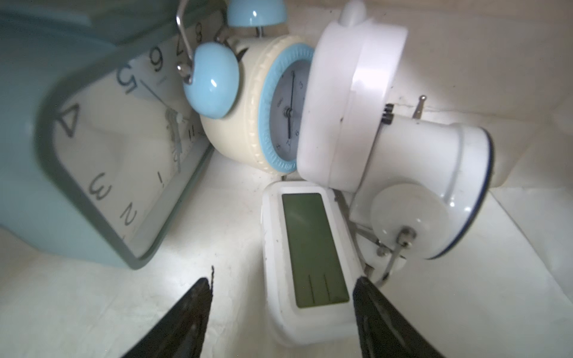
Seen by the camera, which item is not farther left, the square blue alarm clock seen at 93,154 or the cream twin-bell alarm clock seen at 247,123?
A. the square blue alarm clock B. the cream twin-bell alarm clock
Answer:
B
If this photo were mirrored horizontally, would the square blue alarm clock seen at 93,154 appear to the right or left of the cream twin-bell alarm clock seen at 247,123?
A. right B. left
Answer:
A
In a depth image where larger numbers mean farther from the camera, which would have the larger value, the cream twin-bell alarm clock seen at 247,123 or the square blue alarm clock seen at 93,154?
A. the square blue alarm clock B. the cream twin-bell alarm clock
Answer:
B
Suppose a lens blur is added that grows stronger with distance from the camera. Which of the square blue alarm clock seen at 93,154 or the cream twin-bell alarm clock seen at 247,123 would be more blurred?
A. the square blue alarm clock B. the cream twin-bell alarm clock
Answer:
B
